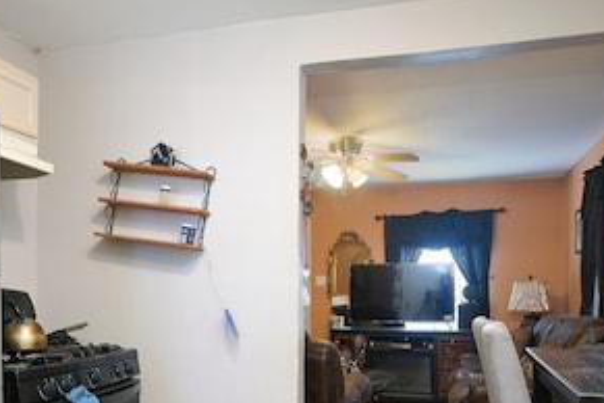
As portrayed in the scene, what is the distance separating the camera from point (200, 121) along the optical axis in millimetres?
2640

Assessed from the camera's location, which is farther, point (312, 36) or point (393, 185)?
point (393, 185)

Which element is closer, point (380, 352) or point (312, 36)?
point (312, 36)

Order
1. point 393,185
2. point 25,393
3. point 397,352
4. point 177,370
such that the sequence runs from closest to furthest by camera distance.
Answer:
point 25,393, point 177,370, point 397,352, point 393,185

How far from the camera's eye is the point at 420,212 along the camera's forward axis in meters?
6.45

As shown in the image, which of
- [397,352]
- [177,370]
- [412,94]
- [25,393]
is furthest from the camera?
[397,352]

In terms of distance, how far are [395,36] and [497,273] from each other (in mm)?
4336

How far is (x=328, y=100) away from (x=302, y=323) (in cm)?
176

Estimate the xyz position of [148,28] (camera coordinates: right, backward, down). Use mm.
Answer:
(-737, -2676, -795)

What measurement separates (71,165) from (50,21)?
0.66m

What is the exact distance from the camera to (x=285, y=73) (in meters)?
2.59

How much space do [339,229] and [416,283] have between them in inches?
48.5

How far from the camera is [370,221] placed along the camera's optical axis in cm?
663

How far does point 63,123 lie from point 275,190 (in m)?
1.18

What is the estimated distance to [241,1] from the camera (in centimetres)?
247

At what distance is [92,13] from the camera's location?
252 cm

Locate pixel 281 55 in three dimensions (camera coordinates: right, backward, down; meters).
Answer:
(-0.11, -2.60, -0.64)

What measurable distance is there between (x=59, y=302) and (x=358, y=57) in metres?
1.87

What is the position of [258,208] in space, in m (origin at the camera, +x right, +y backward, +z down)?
(-0.21, -2.53, 0.05)

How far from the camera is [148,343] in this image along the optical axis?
252 cm

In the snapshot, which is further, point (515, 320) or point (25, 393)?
point (515, 320)

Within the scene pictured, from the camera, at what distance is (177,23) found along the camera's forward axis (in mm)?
2650

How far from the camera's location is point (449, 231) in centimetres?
629
